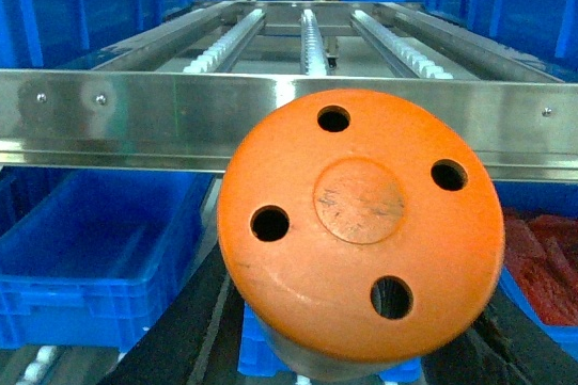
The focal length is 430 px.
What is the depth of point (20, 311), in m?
0.71
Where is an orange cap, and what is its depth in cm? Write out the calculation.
Position in the image: (361, 219)
Endpoints: (257, 125), (463, 330)
Apparent span = sqrt((463 - 257)^2 + (330 - 125)^2) = 291 px
Actual span: about 4.4 cm
Depth = focal length * actual span / apparent span = 430 * 4.4 / 291 = 6.5 cm
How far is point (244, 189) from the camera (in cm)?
6.8
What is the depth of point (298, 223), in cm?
6.5
